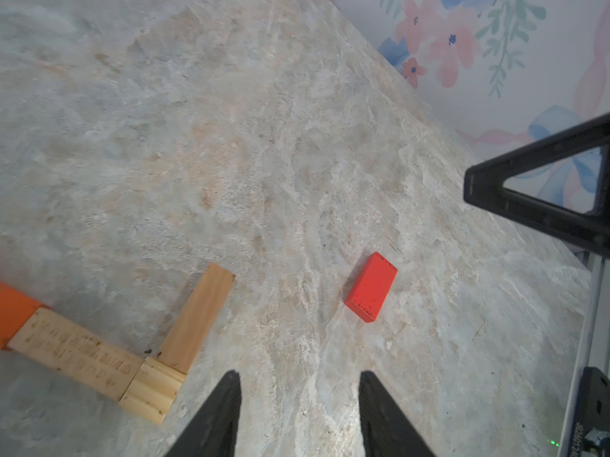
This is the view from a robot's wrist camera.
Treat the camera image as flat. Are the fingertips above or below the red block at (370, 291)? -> Below.
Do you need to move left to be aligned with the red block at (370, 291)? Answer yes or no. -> No.
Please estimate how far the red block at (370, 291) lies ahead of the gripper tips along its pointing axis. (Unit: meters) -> 0.139
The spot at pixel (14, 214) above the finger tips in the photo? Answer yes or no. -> Yes.
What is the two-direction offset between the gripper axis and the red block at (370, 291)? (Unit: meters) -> 0.066 to the right, then 0.074 down
